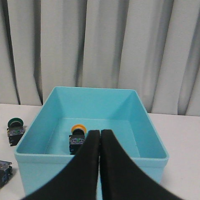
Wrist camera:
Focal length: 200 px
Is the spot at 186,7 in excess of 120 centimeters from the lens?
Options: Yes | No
No
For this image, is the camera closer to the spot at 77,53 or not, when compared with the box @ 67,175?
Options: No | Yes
No
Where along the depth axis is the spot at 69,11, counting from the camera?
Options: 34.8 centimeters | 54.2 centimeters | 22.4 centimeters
54.2 centimeters
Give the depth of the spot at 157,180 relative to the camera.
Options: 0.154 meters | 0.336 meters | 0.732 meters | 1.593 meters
0.336 meters
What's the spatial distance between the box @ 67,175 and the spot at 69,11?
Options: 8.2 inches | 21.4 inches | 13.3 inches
21.4 inches
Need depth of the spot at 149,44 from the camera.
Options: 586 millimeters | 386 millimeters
586 millimeters
